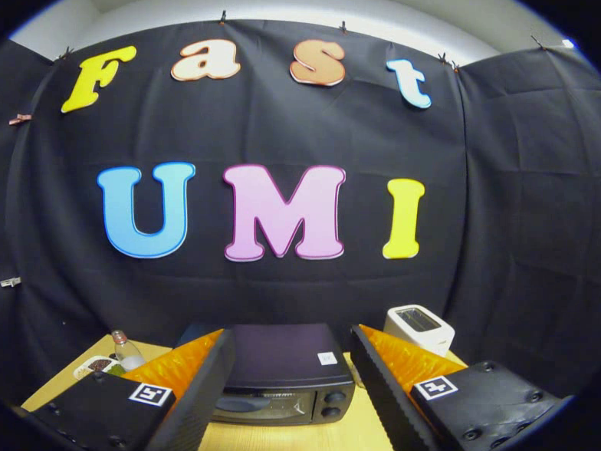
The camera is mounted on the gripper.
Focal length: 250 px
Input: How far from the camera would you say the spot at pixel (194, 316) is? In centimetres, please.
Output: 66.6
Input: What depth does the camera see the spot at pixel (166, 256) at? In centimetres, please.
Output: 64.1
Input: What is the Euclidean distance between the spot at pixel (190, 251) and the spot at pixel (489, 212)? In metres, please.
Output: 0.967
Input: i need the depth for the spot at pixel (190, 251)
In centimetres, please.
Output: 65.3
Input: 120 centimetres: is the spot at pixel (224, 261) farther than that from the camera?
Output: no
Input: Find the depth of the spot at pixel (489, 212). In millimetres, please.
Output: 654
